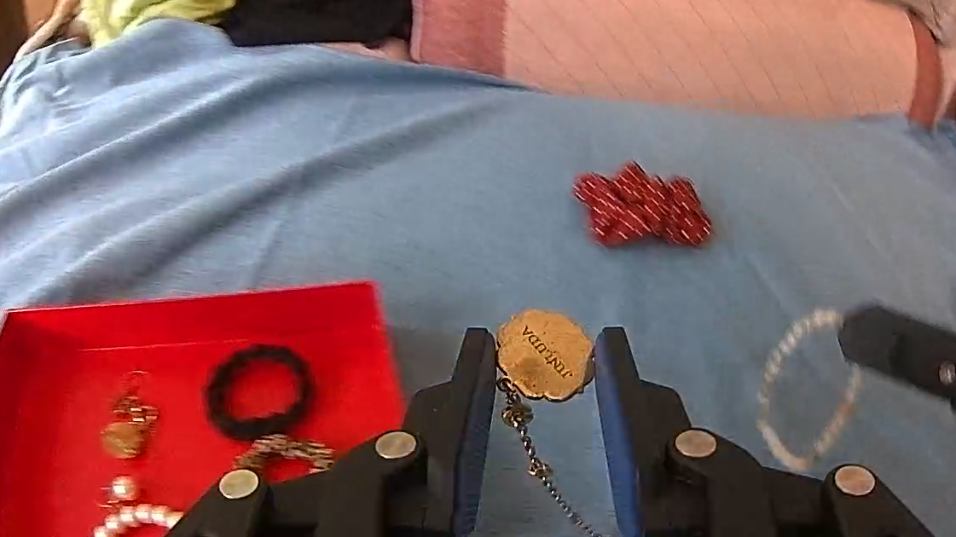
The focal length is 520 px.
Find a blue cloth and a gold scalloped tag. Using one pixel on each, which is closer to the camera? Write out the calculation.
Blue cloth: pixel (169, 160), depth ≈ 34.9 cm
Gold scalloped tag: pixel (543, 349), depth ≈ 12.5 cm
Depths: 12.5 < 34.9
Closer to the camera: gold scalloped tag
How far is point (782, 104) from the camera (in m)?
0.639
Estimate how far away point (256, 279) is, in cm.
28.4
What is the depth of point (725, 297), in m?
0.342
